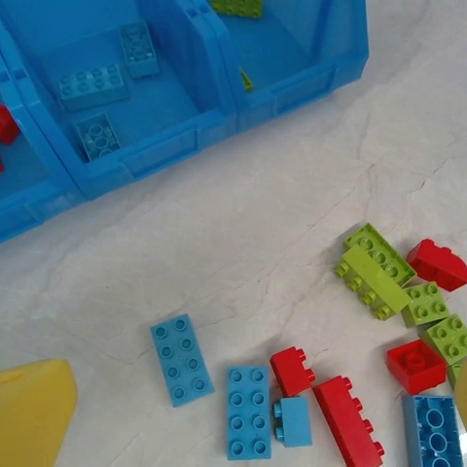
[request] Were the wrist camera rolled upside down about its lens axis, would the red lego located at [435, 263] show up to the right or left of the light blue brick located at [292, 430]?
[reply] left
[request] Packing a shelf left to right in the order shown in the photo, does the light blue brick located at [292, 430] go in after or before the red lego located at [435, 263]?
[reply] before
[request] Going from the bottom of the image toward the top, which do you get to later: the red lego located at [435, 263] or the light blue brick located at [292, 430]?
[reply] the red lego
